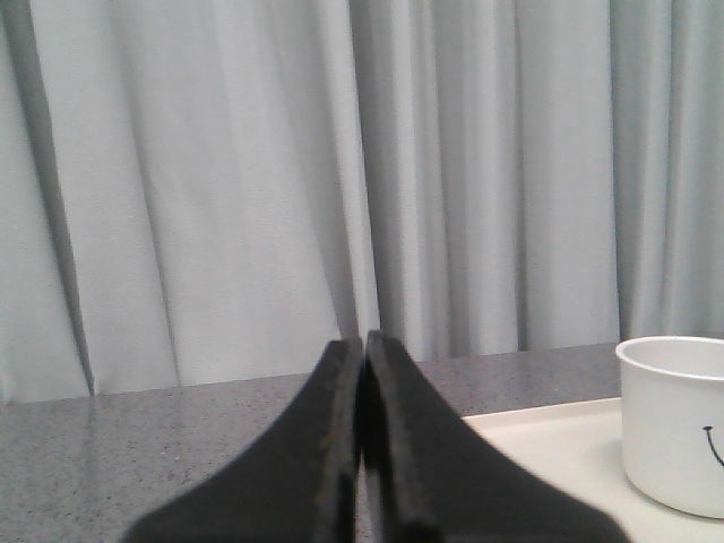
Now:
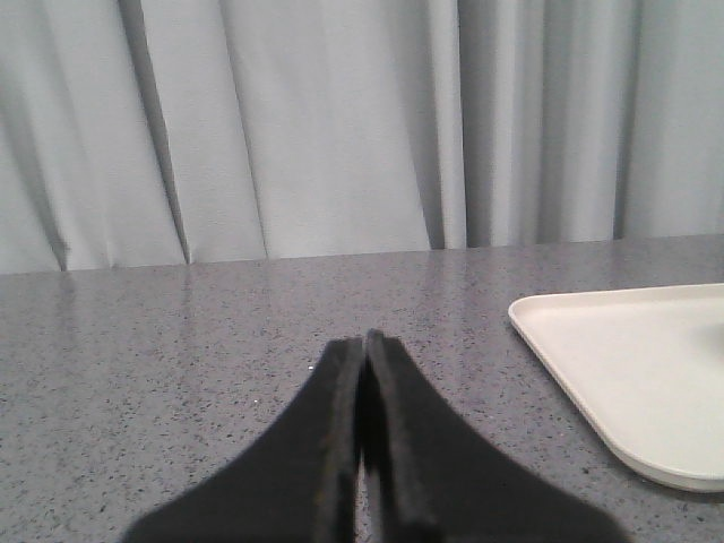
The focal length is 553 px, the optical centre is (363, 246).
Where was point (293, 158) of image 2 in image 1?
[209, 281]
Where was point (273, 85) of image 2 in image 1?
[189, 211]
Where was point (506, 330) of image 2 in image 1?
hidden
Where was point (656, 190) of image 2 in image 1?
[552, 303]
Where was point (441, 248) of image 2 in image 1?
hidden
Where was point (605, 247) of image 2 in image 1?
[512, 360]
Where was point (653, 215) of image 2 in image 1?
[551, 326]
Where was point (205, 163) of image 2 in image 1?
[115, 289]
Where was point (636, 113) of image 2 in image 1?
[528, 234]
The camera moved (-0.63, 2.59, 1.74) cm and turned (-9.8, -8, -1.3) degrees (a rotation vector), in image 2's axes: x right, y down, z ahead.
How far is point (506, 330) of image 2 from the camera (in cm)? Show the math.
In image 1: hidden, so can't triangulate
Depth ≈ 41.7 cm
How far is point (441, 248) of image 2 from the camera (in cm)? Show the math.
In image 1: hidden, so can't triangulate
Depth ≈ 65.7 cm
